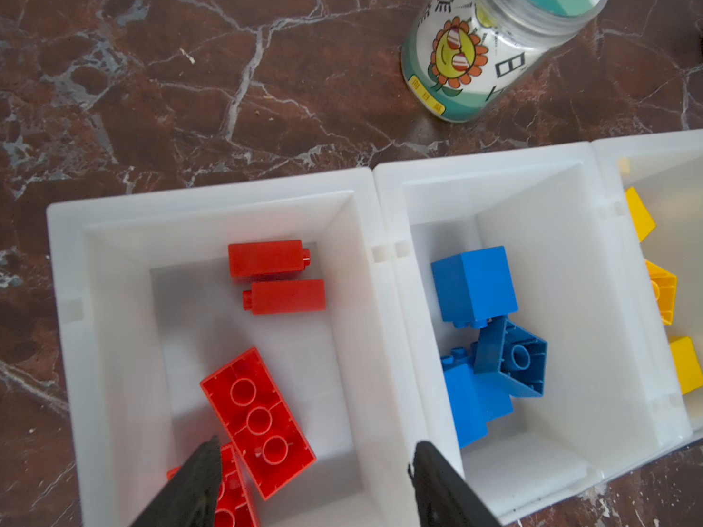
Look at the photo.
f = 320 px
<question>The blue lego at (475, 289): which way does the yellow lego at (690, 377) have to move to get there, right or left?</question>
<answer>left</answer>
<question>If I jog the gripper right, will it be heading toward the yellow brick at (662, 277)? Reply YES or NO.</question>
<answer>YES</answer>
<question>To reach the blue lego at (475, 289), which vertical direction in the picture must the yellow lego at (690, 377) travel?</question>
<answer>up</answer>
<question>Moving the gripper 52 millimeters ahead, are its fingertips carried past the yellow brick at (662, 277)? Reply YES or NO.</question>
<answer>NO</answer>
